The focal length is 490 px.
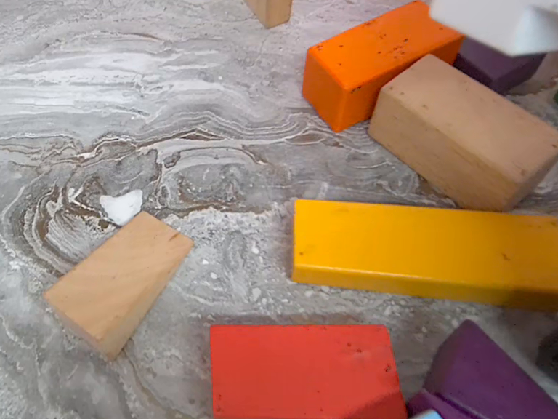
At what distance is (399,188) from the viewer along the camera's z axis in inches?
9.42

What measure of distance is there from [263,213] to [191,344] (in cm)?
6.4

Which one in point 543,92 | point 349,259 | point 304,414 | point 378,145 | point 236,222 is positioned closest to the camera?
point 304,414

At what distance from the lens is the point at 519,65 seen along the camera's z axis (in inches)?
10.12

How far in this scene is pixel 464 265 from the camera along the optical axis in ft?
0.68

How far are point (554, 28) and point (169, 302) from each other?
14.6 centimetres

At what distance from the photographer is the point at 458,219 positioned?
21.6 cm

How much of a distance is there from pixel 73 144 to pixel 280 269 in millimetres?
120

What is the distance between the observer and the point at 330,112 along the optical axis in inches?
9.70

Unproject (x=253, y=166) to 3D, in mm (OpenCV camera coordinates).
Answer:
(-13, -19, 240)

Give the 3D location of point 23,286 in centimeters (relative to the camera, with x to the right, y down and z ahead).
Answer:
(-11.2, 3.4, 19.9)

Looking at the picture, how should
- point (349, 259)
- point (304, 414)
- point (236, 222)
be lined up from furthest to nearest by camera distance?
point (236, 222), point (349, 259), point (304, 414)

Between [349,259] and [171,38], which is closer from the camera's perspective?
[349,259]

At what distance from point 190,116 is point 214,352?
0.12 m

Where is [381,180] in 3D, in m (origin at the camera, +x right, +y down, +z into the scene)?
(0.041, -0.013, 0.240)

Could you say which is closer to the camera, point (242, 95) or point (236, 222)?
point (236, 222)

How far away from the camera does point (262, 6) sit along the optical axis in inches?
11.03

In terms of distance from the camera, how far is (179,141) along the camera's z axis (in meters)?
0.24

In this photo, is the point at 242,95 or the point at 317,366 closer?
the point at 317,366

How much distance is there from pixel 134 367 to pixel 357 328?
83 mm

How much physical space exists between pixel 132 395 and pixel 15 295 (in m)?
0.07

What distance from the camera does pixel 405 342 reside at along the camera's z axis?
20.6 centimetres

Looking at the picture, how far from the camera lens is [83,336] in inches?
6.84
